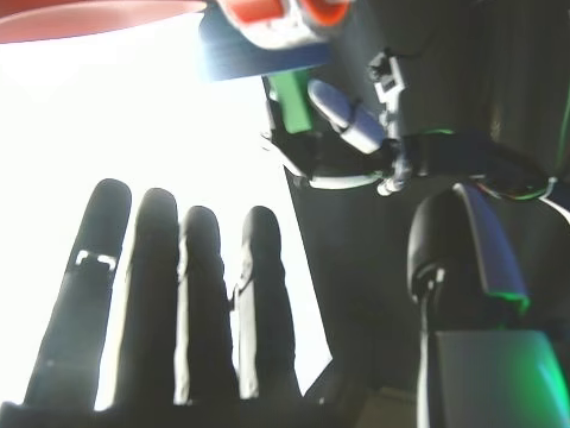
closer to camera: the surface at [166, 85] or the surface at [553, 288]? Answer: The surface at [166, 85]
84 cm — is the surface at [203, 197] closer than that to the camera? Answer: Yes
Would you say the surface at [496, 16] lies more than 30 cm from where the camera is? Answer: Yes
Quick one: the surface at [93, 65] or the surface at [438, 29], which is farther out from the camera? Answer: The surface at [438, 29]
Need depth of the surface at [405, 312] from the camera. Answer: 86 cm
